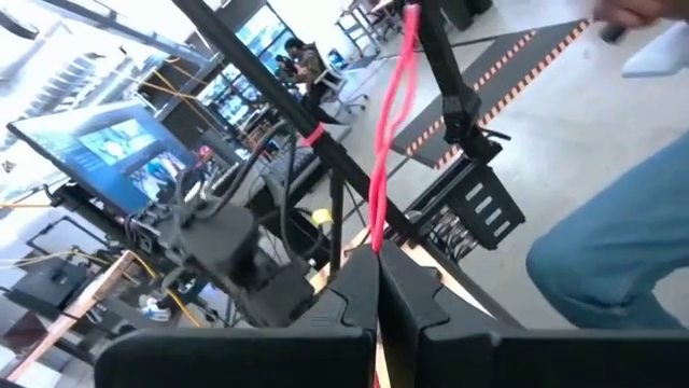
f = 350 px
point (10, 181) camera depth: 13 feet
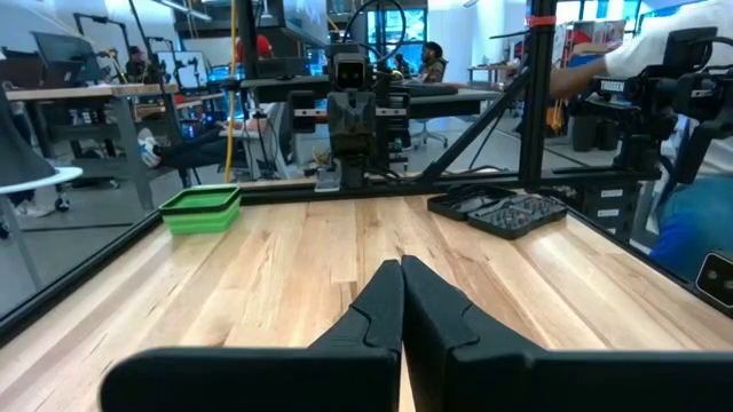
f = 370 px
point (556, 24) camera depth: 2 feet
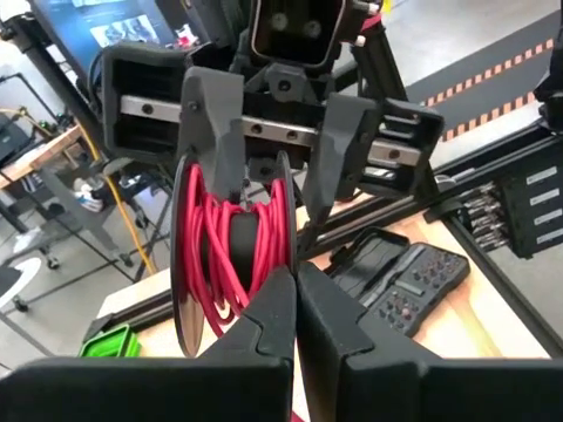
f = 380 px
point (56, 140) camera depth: 9 feet
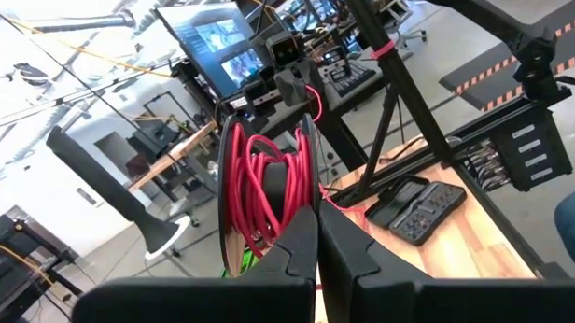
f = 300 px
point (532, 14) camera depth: 9 feet
